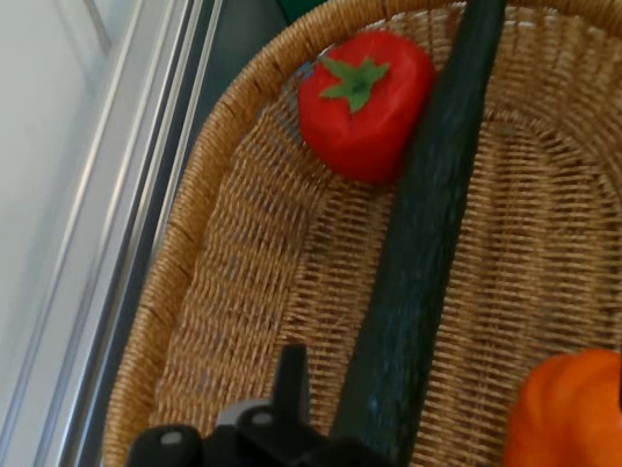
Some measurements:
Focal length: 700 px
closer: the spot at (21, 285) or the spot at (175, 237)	the spot at (175, 237)
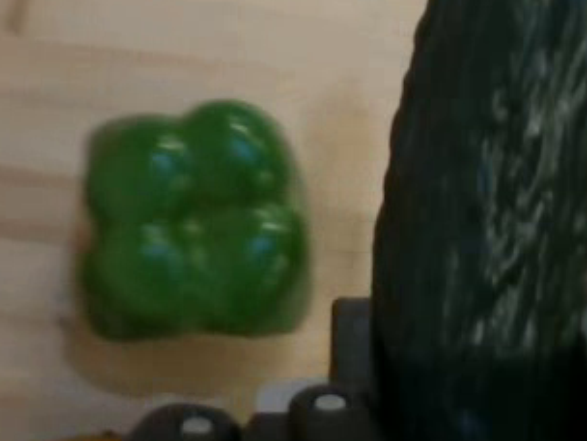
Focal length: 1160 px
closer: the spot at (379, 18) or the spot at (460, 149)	the spot at (460, 149)
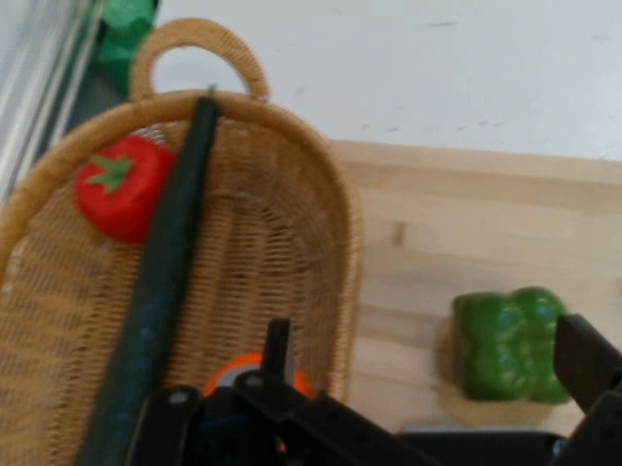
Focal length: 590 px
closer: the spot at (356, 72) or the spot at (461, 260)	the spot at (461, 260)
